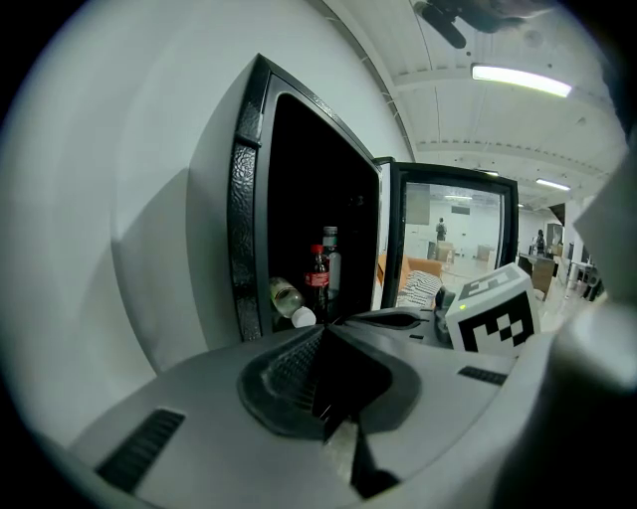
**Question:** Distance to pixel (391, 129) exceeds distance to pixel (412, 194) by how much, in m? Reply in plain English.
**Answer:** In this image, pixel (391, 129) is behind pixel (412, 194) by roughly 1.300 metres.

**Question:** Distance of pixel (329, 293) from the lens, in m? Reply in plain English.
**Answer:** Relative to the camera, pixel (329, 293) sits at a depth of 0.418 metres.

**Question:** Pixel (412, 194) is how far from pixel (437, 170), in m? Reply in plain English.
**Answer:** Pixel (412, 194) lies at a distance from pixel (437, 170) of about 0.089 metres.

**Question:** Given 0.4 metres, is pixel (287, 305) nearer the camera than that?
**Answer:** yes

